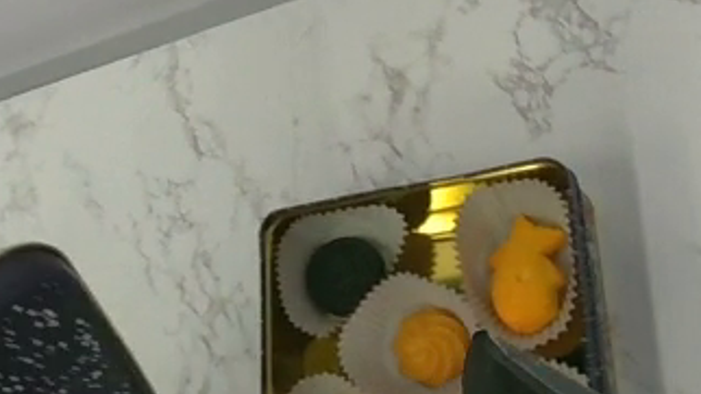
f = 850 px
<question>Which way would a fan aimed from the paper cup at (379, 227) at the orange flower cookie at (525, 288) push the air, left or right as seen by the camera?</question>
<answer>right</answer>
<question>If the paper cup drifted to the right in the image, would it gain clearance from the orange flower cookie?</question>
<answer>no</answer>
